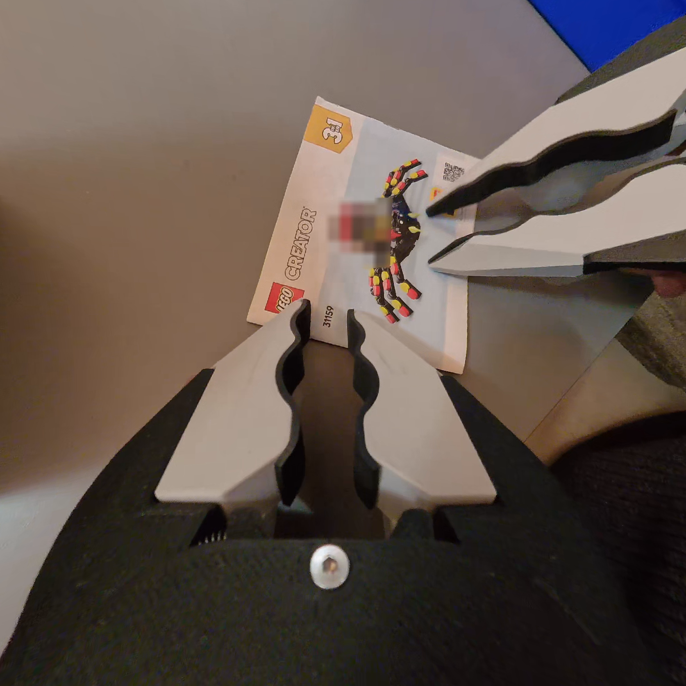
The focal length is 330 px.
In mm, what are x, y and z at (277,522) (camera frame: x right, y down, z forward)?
(-26, 71, 131)

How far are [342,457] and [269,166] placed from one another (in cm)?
14.6

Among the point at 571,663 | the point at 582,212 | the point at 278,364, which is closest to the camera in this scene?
the point at 571,663

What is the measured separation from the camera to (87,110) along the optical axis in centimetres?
15.2

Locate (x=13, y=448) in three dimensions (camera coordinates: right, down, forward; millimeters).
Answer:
(-119, 38, 116)

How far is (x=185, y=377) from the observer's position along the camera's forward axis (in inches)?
5.32

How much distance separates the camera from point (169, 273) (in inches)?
5.65

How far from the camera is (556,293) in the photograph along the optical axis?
0.19 metres

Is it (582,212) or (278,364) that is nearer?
(278,364)

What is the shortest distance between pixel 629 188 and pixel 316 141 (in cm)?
14.0

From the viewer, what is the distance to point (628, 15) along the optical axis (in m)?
0.21

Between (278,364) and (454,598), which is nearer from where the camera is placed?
(454,598)

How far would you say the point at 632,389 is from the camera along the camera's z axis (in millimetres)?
261

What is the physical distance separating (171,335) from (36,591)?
0.331ft

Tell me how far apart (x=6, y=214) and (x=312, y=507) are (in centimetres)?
17.5

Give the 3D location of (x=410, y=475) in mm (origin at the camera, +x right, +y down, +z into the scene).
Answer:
(14, 27, 68)

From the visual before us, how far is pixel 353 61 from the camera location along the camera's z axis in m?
0.20

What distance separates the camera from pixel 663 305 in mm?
1194

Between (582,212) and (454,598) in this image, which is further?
(582,212)

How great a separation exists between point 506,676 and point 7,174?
221 mm

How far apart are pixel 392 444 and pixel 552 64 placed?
12.00 inches

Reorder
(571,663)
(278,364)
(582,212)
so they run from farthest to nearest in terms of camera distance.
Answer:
(582,212), (278,364), (571,663)

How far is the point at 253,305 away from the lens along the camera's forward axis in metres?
0.15
